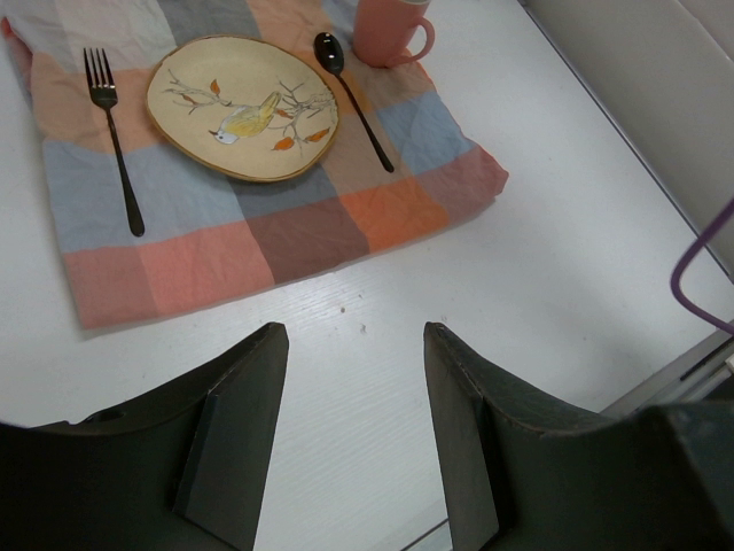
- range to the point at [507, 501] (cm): 6
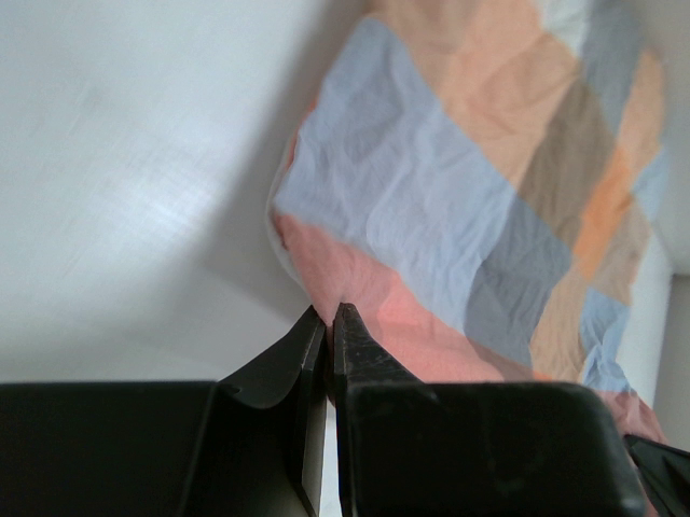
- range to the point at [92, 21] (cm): 14
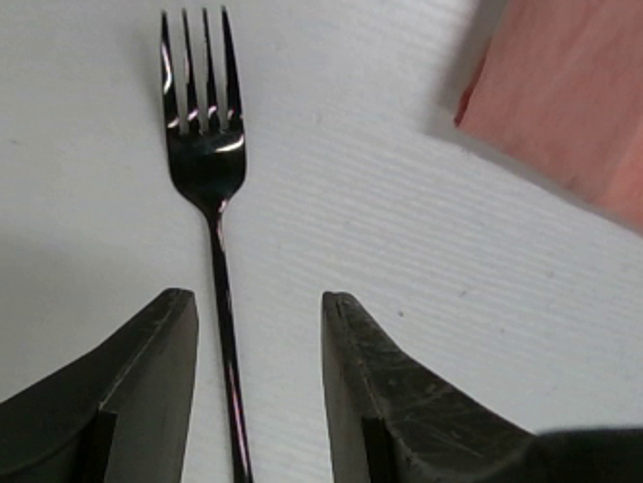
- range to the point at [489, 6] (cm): 23
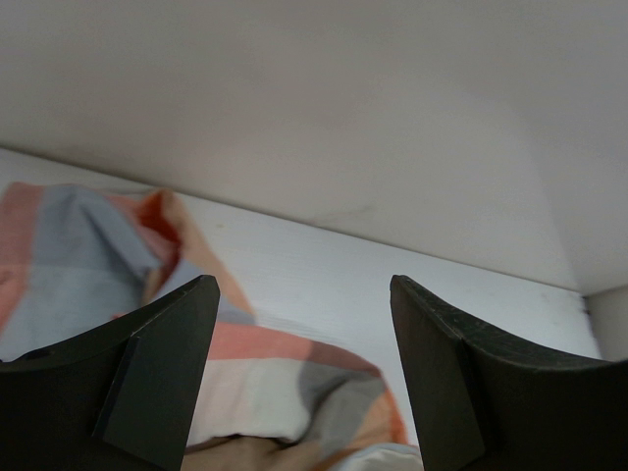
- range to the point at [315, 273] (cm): 41
